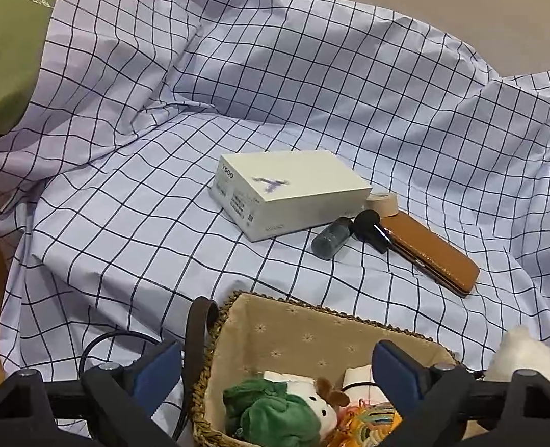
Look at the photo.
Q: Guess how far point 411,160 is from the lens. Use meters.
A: 0.635 metres
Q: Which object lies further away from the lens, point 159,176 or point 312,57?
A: point 312,57
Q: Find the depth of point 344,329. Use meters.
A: 0.346 metres
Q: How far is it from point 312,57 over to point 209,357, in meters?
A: 0.512 metres
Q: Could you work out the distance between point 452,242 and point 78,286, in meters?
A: 0.509 metres
